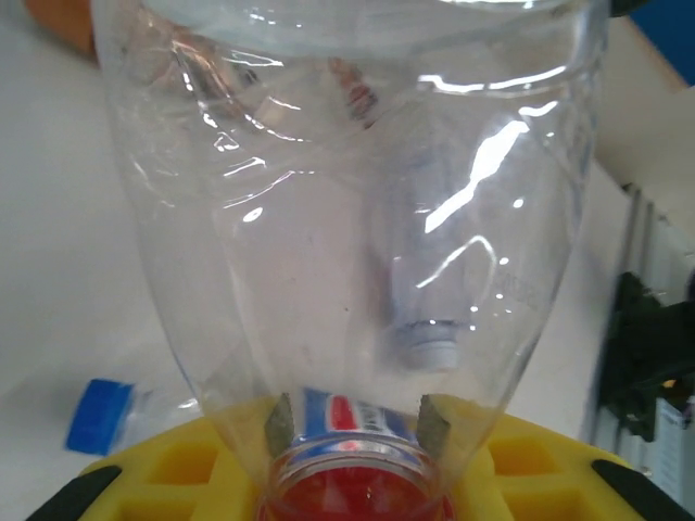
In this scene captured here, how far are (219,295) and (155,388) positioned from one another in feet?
0.20

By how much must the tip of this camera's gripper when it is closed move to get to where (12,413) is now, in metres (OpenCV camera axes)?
(-0.152, 0.034, 0.096)

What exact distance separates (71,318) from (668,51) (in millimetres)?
708

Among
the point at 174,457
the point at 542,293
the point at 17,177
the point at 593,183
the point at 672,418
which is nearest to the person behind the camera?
the point at 174,457

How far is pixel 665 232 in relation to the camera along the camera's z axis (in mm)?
632

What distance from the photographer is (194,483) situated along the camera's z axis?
0.207 feet

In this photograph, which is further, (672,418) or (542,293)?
(672,418)

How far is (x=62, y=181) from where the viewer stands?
0.24 metres

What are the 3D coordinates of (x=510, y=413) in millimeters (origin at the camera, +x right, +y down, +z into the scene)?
(128, 120, 334)

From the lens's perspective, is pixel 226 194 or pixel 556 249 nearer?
pixel 226 194

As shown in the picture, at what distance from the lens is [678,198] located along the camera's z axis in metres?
0.64

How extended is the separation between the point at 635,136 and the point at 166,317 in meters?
0.68

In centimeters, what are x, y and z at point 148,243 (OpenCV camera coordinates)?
(-12.0, -1.0, 25.5)

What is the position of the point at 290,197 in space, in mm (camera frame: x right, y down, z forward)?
(-38, -42, 285)

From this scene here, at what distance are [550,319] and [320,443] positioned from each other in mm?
392

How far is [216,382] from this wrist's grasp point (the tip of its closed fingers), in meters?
0.17

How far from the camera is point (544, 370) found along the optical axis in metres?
0.37

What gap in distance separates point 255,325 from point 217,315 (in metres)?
0.02

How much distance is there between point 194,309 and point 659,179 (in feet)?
2.28

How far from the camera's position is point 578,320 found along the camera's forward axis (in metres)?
0.43

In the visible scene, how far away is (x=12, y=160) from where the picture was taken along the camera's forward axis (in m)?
0.23

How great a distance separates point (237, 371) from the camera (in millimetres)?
242

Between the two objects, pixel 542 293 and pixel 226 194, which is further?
pixel 542 293

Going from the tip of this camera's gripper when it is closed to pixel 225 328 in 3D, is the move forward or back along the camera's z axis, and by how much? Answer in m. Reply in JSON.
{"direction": "forward", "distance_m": 0.156}

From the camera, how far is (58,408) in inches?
7.80

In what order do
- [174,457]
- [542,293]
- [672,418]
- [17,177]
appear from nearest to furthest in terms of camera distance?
[174,457]
[17,177]
[542,293]
[672,418]

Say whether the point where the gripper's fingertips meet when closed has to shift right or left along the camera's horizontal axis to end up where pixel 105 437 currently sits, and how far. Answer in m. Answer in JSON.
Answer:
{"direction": "left", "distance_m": 0.099}
